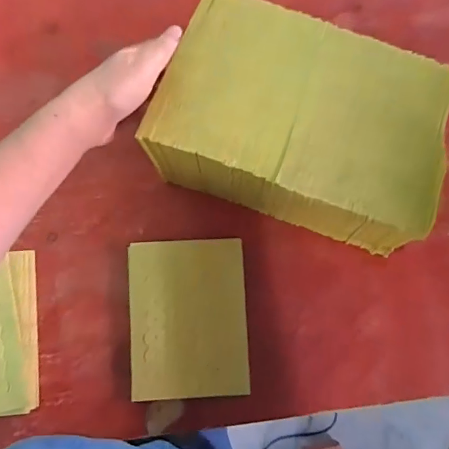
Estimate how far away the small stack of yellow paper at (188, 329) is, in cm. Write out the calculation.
Edge pixels: (188, 240), (188, 398)
Actual span ≈ 16.7 cm
Apparent span = 398 - 240 = 158 px
Focal length ≈ 430 px
Depth = focal length × actual span / apparent span = 430 × 16.7 / 158 = 45.4 cm
